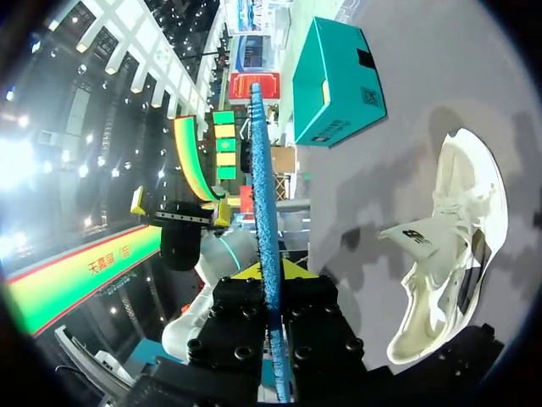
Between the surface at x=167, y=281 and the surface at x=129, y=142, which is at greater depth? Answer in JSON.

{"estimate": "surface at x=167, y=281"}

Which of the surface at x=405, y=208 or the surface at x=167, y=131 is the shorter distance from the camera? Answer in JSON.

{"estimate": "surface at x=405, y=208"}

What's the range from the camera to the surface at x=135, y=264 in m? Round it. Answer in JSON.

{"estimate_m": 4.3}

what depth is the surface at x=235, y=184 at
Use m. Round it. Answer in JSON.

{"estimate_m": 7.6}

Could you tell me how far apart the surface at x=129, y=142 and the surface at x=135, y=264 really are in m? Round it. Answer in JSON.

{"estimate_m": 4.0}

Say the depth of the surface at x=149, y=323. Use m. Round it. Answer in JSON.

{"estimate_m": 4.2}

